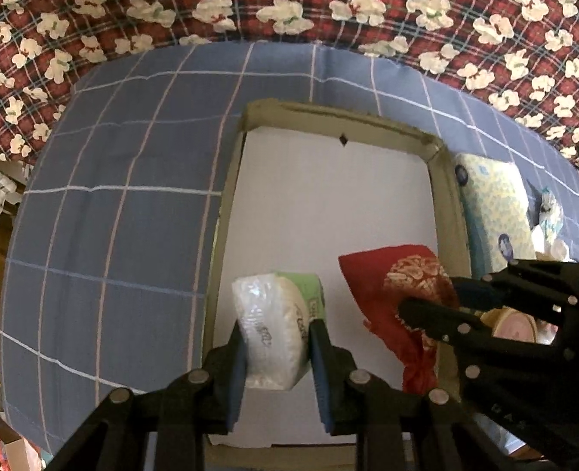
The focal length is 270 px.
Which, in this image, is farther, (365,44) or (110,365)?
(365,44)

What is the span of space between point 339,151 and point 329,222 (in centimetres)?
7.8

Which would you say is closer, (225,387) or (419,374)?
(225,387)

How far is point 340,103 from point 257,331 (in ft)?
0.93

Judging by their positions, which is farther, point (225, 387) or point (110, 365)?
point (110, 365)

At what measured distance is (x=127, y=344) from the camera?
6.98 inches

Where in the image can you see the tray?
(226, 208)

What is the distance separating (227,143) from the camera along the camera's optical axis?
249mm

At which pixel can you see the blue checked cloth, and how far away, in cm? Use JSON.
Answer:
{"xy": [115, 225], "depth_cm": 21.0}

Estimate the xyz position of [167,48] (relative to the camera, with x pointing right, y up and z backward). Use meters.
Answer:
(-0.189, 0.307, -0.309)

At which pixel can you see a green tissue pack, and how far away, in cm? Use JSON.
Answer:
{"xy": [274, 328], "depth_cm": 9.7}

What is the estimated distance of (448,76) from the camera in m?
0.34

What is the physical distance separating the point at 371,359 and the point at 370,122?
0.21 m

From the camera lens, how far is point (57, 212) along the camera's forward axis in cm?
20.7

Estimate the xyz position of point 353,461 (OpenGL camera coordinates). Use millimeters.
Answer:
(51, -166, -137)

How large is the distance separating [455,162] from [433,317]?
190mm

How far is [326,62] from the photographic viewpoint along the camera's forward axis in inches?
12.30

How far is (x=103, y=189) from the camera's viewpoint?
0.22 m

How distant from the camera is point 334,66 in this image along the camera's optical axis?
311 mm

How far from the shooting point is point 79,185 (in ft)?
0.72
